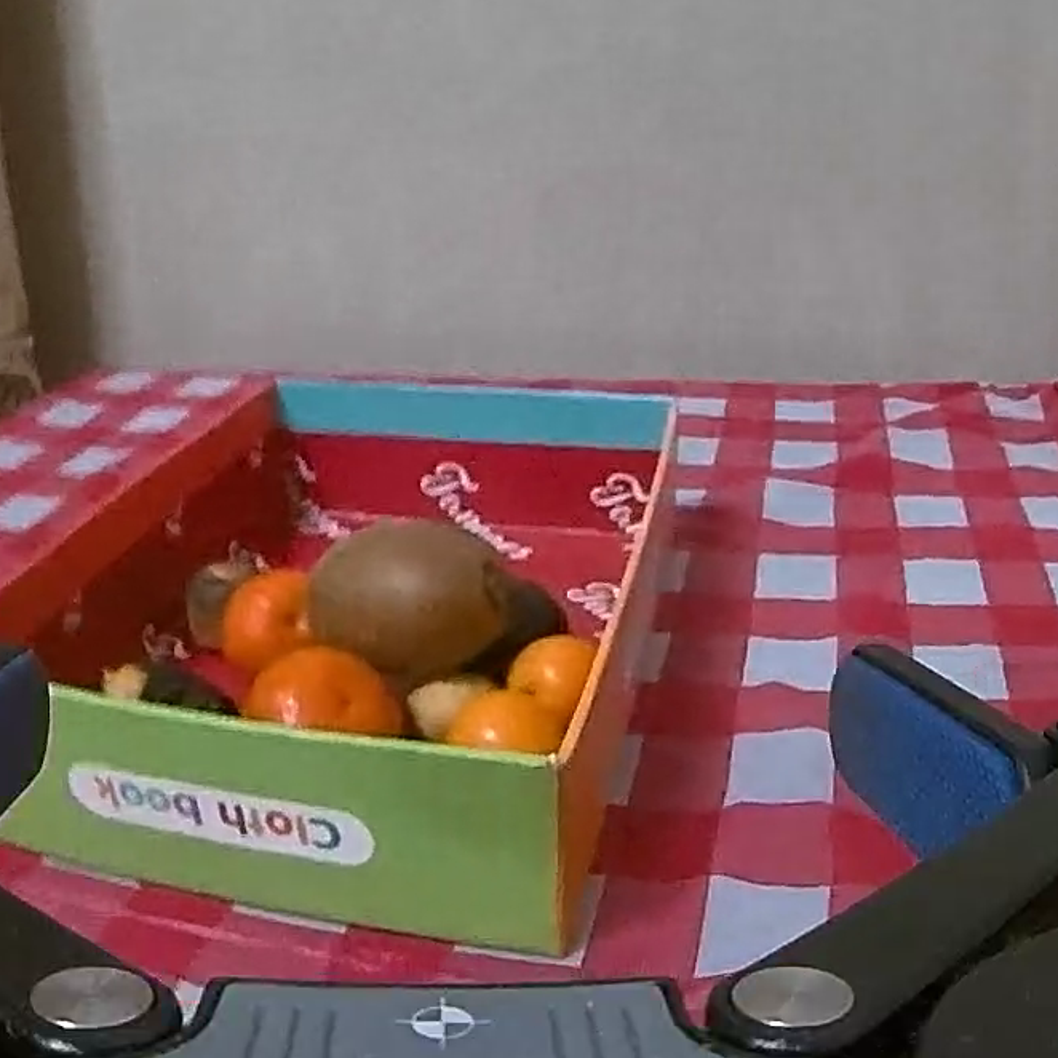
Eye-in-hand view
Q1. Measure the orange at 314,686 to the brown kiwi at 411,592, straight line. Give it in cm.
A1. 3.7 centimetres

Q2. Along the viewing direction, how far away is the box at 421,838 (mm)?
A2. 241 millimetres

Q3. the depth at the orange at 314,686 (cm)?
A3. 29.8 centimetres

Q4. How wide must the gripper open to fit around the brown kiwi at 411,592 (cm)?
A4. 5.1 centimetres

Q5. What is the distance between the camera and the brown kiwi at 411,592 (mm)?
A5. 315 millimetres

